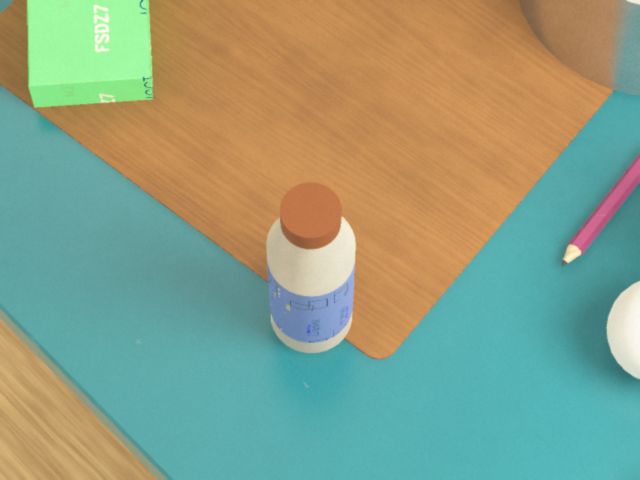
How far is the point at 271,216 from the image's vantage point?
3.250 feet

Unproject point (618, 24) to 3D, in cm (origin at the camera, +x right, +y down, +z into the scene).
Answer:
(16.4, -11.8, 96.4)

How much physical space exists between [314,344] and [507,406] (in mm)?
109

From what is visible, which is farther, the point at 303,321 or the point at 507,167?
the point at 507,167

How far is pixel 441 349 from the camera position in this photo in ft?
3.144

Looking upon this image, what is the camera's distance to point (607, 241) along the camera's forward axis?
38.83 inches

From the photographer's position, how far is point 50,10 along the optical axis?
1.018 meters

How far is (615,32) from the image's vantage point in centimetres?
97.2

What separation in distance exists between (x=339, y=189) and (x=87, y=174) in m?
0.145

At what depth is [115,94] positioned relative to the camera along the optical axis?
1014 mm

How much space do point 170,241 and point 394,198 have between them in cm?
12.9

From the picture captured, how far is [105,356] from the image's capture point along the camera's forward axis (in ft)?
3.138

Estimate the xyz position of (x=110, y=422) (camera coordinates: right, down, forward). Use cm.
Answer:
(-11.3, 9.8, 94.5)

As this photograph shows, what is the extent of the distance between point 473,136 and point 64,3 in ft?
0.820

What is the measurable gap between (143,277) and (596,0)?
0.292 m

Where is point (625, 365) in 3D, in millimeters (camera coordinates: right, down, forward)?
(161, 66, 925)

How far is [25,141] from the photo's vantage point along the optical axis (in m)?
1.013

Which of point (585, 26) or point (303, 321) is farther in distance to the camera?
point (585, 26)

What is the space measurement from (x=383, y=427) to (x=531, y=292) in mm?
115

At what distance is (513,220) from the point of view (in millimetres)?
992

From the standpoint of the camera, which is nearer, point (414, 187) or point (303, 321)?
point (303, 321)
